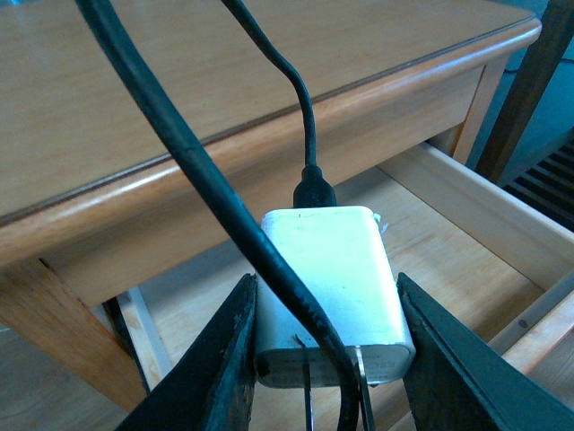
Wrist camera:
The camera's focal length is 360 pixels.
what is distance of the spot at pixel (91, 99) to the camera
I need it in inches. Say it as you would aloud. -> Nine inches
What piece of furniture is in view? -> A wooden desk or table with an open drawer
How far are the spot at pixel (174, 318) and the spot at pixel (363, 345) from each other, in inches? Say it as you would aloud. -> Twelve inches
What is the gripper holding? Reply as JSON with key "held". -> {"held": "white power adapter with a black cord"}
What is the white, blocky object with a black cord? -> It looks like a power adapter or charger.
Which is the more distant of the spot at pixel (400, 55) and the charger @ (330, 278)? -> The spot at pixel (400, 55)
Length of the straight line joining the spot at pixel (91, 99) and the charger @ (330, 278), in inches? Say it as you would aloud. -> Nine inches
